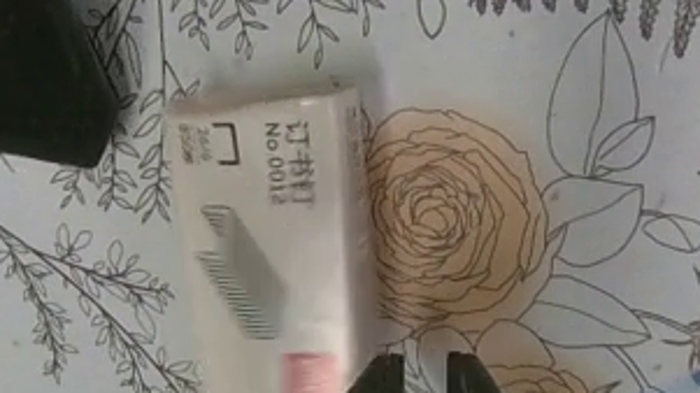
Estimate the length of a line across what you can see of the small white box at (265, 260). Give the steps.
True size ≈ 3.1 cm
Edges: (184, 267), (370, 253)
Apparent size = √((370 − 184)² + (267 − 253)²) = 187 px
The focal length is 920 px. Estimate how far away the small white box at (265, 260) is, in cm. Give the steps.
Depth = focal length × true size / apparent size = 920 × 3.1 / 187 = 15.3 cm
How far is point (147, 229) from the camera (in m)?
0.17
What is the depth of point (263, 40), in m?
0.15
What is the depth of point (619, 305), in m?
0.15
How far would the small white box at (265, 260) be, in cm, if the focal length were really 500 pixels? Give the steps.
Depth = focal length × true size / apparent size = 500 × 3.1 / 187 = 8.3 cm
